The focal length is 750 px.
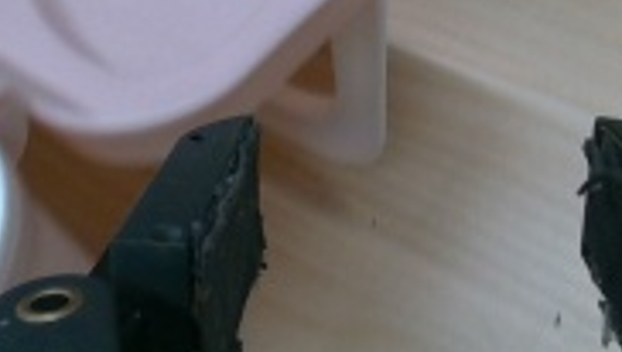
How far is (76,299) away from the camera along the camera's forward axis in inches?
2.81

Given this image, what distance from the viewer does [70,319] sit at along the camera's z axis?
0.225ft

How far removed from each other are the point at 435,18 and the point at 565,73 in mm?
54

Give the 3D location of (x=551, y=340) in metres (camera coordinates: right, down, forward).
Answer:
(0.071, 0.048, 0.217)

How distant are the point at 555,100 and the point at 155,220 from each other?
0.681 feet

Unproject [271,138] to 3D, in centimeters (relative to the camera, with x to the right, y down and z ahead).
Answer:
(-1.4, -1.4, 26.7)

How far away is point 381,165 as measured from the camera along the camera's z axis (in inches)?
10.02

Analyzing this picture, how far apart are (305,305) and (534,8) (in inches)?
5.58

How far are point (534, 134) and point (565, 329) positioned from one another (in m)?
0.068

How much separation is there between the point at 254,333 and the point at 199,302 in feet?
0.540

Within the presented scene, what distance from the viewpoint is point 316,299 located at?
23.6cm

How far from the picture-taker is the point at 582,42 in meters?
0.265

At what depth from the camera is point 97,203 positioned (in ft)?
0.860

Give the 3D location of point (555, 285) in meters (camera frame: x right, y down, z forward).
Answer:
(0.075, 0.033, 0.224)

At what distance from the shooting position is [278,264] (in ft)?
0.800

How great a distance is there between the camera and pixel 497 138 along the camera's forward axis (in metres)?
0.252

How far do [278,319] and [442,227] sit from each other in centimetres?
6.0

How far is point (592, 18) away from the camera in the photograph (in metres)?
0.269
